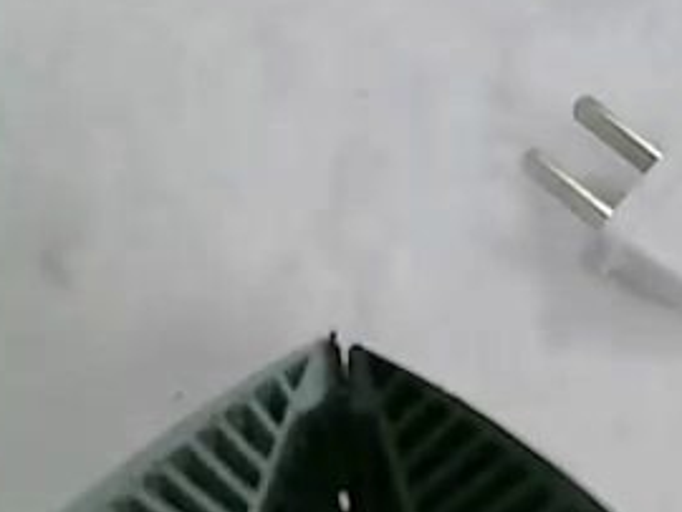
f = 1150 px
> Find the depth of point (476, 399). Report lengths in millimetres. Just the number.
156
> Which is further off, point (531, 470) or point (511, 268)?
point (511, 268)
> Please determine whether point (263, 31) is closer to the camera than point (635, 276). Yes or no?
no
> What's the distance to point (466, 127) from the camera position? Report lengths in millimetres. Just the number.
164
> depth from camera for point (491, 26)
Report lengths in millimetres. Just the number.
165
